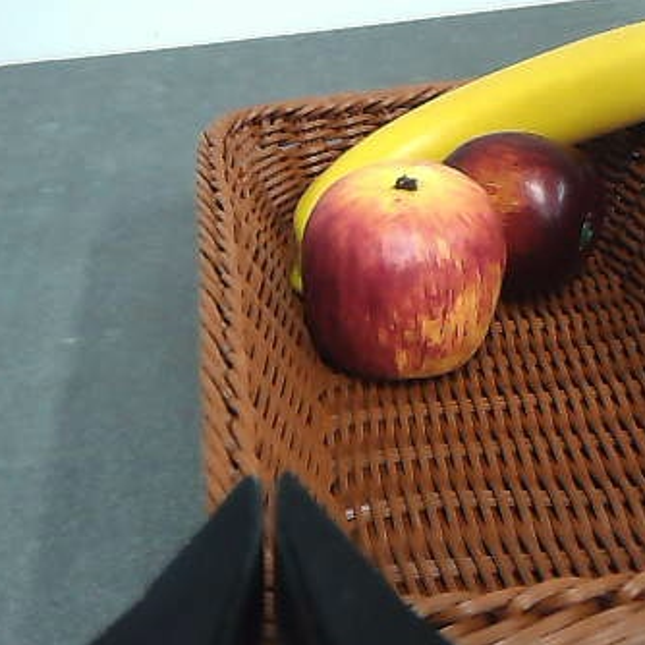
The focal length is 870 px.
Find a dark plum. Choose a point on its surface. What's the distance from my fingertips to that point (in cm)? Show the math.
Where the fingertips would meet: pixel (276, 501), depth ≈ 12.3 cm
Dark plum: pixel (535, 203), depth ≈ 31.8 cm
Ahead = object depth - fingertip depth = 31.8 - 12.3 = 19.5 cm
Right of the fingertips ≈ 9.5 cm
Down from the fingertips ≈ -6.1 cm
Straight-line distance = sqrt(ahead^2 + right^2 + down^2) = sqrt(19.5^2 + 9.5^2 + (-6.1)^2) = 22.5 cm
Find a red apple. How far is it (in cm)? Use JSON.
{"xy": [404, 267], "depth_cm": 27.4}
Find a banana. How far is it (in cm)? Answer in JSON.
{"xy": [545, 97], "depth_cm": 35.1}
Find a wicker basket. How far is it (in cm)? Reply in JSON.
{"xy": [275, 408], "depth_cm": 24.8}
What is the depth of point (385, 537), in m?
0.256
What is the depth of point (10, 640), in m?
0.247
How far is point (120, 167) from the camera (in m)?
0.511
